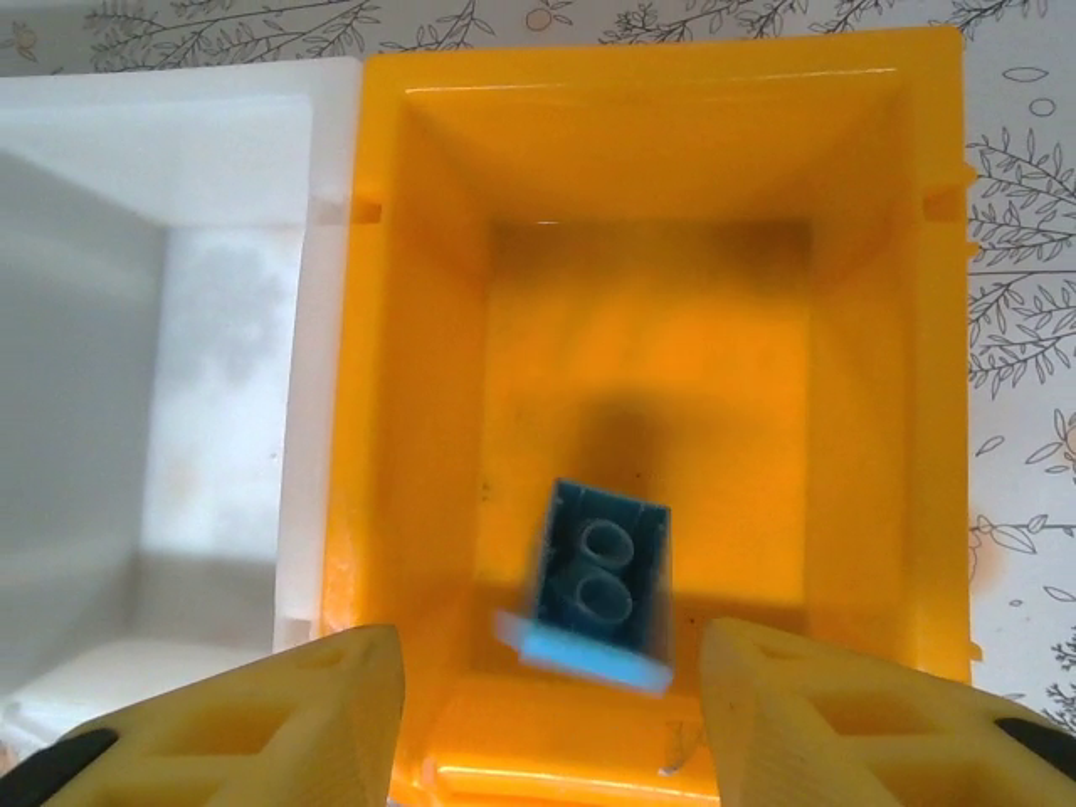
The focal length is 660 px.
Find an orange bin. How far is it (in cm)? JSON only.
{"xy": [412, 338], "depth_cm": 14.9}
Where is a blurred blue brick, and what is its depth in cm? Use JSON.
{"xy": [596, 580], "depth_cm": 15.0}
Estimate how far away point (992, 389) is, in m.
0.185
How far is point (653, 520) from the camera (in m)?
0.157
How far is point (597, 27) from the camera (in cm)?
21.4
